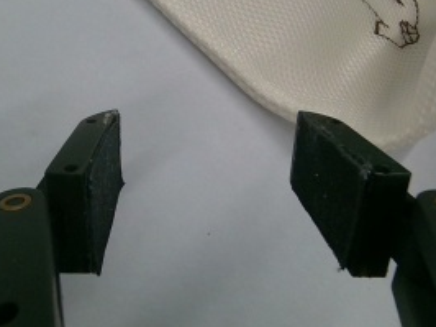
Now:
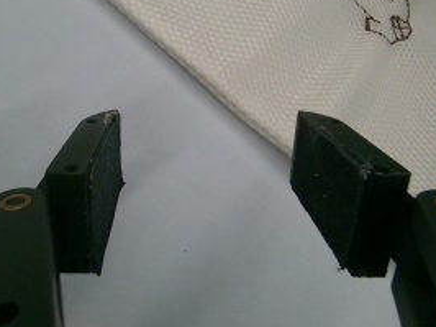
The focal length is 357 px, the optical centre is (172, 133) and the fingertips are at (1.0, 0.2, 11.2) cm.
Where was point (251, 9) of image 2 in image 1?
[269, 4]
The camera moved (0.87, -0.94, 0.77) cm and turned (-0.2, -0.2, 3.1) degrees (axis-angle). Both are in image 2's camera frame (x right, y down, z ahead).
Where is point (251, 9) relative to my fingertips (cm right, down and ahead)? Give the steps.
Match in image 1: (269, 4)
Lens distortion: small
Corrected for the turn = (269, 4) rotated by (0.2, 0.2, -3.1) degrees = (263, -3)
Parallax in x = 263 - 251 = 12 px
Pixels from centre = 263 - 172 = 91 px
Depth = (focal length * move right - pixels from centre * move ahead) / parallax = (357 * 0.87 - 91 * 0.77) / 12 = (310.59 - 70.07) / 12 = 240.52 / 12 = 20.0 cm
Right of the camera = (x - centre x) * depth / focal length = (251 - 172) * 20.0 / 357 = 4.4 cm
Down from the camera = (y - centre y) * depth / focal length = (9 - 133) * 20.0 / 357 = -6.9 cm
From the fingertips = (right, down, depth) - fingertips = (4.4, -6.9, 20.0) - (1.0, 0.2, 11.2) = (3.4, -7.1, 8.8) cm
Between the fingers? no
